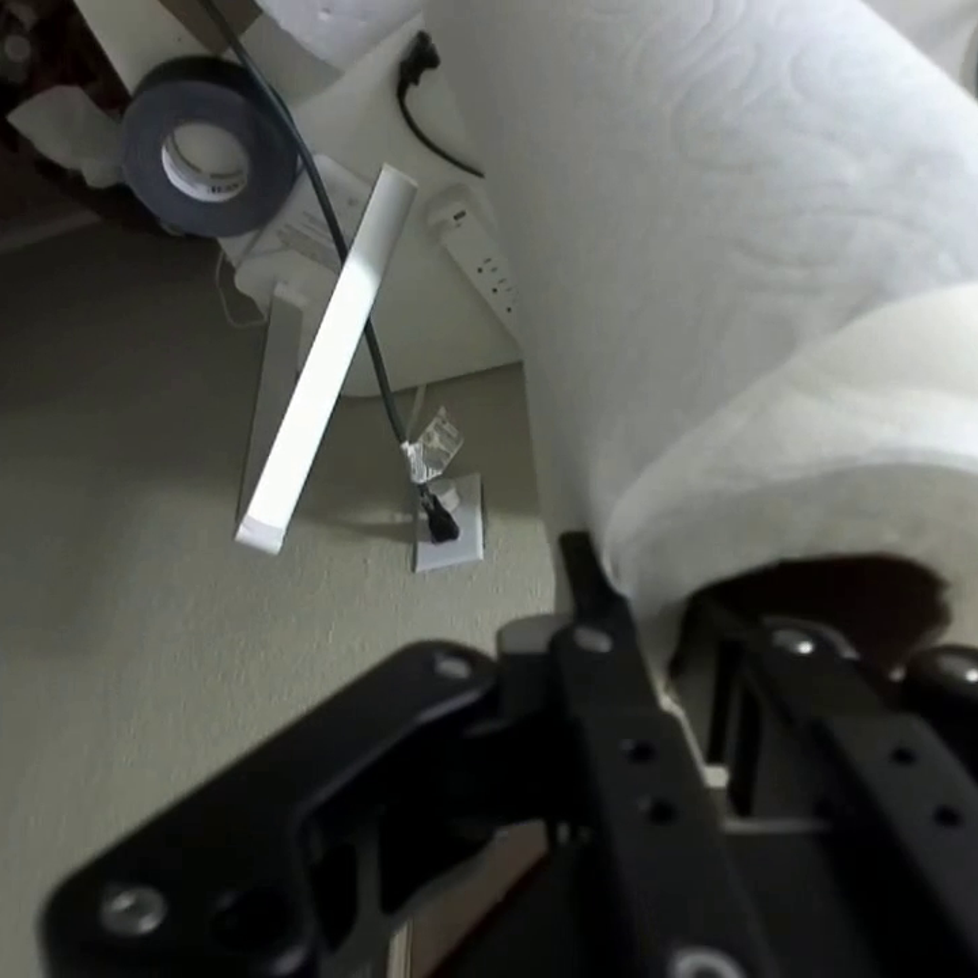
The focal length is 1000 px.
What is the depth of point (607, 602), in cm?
14.1
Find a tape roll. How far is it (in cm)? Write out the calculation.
Location: (198, 90)
Endpoints: (149, 74), (257, 227)
Apparent size = sqrt((257 - 149)^2 + (227 - 74)^2) = 187 px
True size: about 15.7 cm
Distance from the camera = focal length * true size / apparent size = 1000 * 15.7 / 187 = 84.0 cm
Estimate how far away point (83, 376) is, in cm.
139.3
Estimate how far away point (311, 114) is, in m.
0.901
